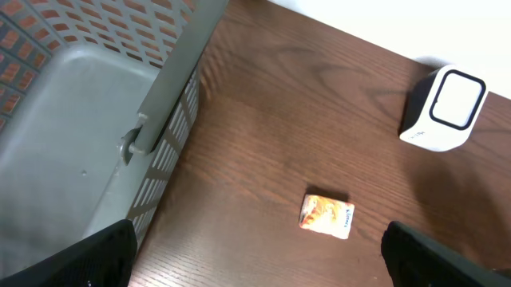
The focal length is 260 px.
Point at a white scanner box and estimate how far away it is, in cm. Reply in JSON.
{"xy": [448, 96], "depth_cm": 40.3}
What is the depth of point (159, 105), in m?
0.15
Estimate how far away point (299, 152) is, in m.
0.44
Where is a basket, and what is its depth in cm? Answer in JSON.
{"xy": [100, 68], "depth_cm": 40.7}
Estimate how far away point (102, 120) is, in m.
0.39
